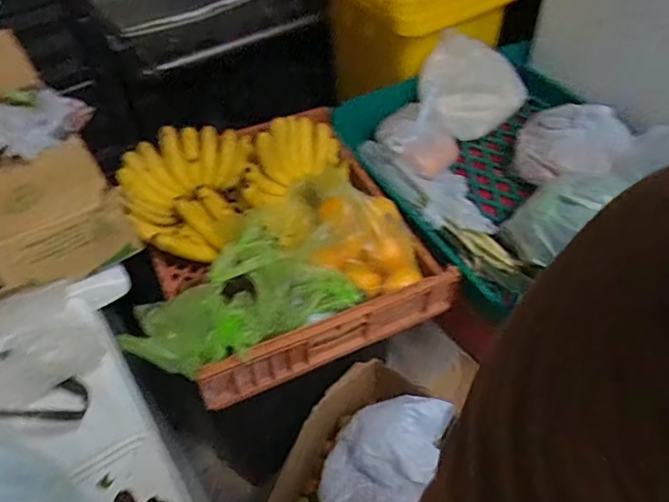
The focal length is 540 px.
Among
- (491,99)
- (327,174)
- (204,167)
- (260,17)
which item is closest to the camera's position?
(327,174)

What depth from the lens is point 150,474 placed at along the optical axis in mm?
595

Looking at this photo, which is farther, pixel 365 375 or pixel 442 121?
pixel 442 121

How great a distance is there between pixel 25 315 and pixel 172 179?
49.4 cm

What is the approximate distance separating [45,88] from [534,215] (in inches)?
35.71

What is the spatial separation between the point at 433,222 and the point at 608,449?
104.1cm

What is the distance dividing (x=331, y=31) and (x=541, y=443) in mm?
1530

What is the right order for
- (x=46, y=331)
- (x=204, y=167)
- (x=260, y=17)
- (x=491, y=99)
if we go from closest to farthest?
(x=46, y=331), (x=204, y=167), (x=491, y=99), (x=260, y=17)

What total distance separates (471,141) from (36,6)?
106.9 cm

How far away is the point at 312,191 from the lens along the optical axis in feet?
3.44

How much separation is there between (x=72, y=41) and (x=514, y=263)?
1.04 metres

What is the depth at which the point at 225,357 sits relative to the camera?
2.810 ft

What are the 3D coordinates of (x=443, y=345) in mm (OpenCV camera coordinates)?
(343, 294, 1708)

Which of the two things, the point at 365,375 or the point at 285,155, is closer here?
the point at 285,155

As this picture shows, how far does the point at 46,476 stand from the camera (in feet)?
1.75

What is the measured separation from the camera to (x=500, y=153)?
1450mm

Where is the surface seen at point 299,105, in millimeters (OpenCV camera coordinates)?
(-121, -508, 1884)

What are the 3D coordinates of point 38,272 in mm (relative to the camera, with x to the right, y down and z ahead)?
(-372, 26, 693)

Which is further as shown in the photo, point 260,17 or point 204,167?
point 260,17

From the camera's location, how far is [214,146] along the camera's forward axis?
1.17m

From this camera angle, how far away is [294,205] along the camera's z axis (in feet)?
3.39

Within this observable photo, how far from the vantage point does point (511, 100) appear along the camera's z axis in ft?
4.78

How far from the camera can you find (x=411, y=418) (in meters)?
1.22
